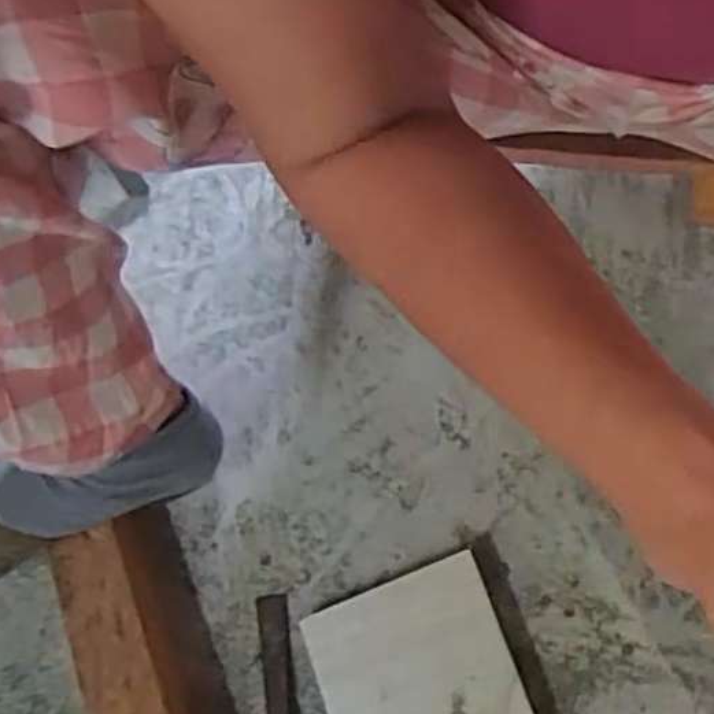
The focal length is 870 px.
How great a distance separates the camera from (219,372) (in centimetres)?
66.5

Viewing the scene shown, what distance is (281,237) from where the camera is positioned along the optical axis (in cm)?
68.3

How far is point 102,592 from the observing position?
59.6cm

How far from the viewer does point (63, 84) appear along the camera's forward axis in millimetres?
312

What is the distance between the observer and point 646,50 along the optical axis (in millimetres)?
350

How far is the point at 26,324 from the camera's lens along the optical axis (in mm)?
402

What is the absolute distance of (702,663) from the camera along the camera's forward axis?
53.5cm

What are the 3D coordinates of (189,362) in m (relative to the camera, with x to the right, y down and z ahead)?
(-0.116, 0.003, 0.673)

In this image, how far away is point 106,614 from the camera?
0.592 metres

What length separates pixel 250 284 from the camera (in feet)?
2.224

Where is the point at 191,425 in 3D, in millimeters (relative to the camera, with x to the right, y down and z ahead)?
(-95, 41, 559)

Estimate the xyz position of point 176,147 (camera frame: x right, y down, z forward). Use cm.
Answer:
(-6.7, -8.2, 35.9)
